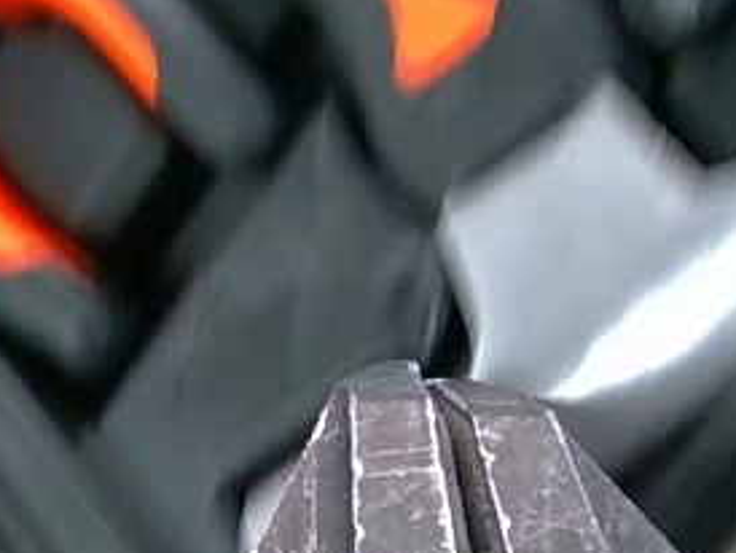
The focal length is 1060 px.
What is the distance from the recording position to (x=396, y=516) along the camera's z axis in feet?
0.23

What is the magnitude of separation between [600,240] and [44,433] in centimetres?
8.2

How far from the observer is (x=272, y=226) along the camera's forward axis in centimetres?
13.8

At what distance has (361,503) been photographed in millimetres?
71

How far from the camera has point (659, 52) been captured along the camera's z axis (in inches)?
4.84

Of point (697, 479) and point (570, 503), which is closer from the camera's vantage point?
point (570, 503)

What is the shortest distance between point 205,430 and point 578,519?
0.233ft

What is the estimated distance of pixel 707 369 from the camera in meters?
0.10

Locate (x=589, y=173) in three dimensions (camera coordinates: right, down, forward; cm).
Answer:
(2.4, -1.1, 11.7)

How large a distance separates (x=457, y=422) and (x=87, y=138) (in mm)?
96

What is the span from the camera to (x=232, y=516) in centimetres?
12.6

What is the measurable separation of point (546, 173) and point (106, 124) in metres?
0.07

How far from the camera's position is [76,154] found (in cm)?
16.3

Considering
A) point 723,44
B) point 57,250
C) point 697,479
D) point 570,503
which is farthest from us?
point 57,250

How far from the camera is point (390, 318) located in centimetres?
12.6

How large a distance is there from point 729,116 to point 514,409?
0.05 m

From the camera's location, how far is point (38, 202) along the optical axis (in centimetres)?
16.6

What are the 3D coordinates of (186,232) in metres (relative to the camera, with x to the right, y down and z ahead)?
(-0.027, -0.006, 0.157)

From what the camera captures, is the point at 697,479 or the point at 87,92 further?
the point at 87,92

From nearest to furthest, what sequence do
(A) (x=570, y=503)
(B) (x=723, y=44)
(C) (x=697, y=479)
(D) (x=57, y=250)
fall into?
(A) (x=570, y=503), (C) (x=697, y=479), (B) (x=723, y=44), (D) (x=57, y=250)

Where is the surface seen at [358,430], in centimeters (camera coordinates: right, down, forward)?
(-0.1, 1.2, 8.1)

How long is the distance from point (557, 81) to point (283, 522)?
6.9 centimetres

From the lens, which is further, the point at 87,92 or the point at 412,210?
the point at 87,92
